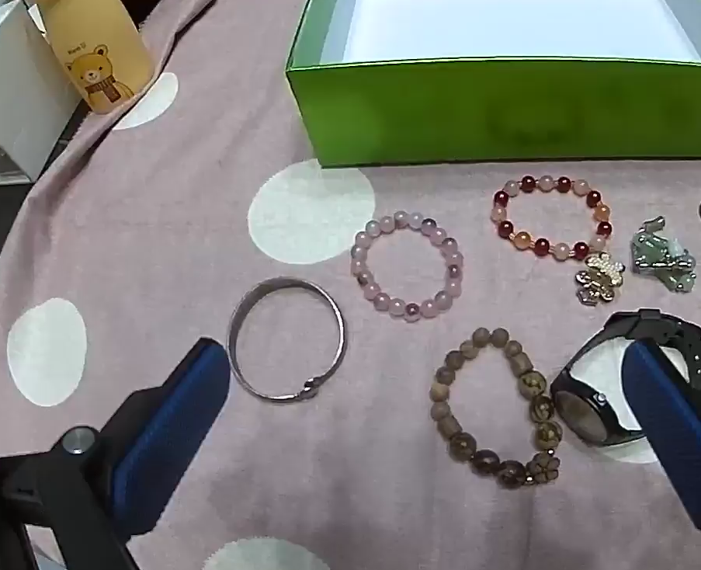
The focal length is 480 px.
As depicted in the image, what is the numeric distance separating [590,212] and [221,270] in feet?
0.654

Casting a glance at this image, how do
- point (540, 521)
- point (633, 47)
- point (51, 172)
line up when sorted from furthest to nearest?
point (51, 172) → point (633, 47) → point (540, 521)

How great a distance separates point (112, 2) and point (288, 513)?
1.177 ft

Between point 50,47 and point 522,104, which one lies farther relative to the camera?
point 50,47

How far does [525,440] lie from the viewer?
0.617 ft

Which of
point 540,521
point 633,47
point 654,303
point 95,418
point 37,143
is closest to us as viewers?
point 540,521

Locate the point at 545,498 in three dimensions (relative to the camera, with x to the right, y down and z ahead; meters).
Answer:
(0.077, 0.093, 0.175)

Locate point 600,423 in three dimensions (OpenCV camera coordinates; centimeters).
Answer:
(9.3, 5.7, 16.0)

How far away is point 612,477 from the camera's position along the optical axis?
0.171 m

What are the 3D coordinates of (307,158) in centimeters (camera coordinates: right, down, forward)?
(-2.7, -7.5, 27.7)

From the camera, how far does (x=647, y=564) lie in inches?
5.90

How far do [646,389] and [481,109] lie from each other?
0.543 ft

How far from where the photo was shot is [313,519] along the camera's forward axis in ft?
0.629

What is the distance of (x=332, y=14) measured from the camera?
27.6 centimetres

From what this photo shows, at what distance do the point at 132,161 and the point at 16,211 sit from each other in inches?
4.79

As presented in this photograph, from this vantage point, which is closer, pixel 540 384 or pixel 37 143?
pixel 540 384

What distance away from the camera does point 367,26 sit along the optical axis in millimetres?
321

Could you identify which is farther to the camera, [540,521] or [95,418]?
[95,418]

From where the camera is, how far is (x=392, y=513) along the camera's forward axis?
0.613ft

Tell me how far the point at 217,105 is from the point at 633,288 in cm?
29.0

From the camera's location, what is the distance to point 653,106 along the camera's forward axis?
191 mm

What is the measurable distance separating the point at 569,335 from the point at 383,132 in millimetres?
138

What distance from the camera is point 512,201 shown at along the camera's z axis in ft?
0.781
